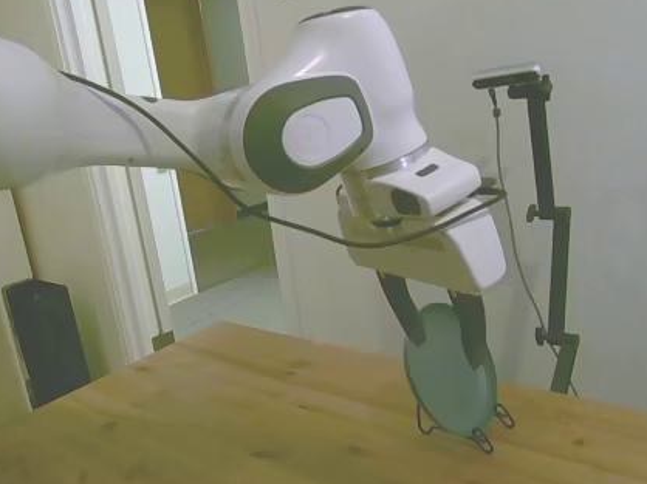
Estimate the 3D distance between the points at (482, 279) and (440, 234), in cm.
5.2
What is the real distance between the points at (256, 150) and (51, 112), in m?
0.14
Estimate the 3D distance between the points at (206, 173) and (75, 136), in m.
0.14
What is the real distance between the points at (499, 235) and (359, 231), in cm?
16.4
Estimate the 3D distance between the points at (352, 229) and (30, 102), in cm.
34.6
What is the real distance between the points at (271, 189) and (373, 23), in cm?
15.9
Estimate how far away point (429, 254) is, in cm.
54.3
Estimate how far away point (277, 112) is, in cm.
45.3
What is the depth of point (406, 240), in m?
0.57
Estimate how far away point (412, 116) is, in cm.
52.6
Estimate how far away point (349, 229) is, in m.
0.65
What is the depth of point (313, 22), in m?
0.49
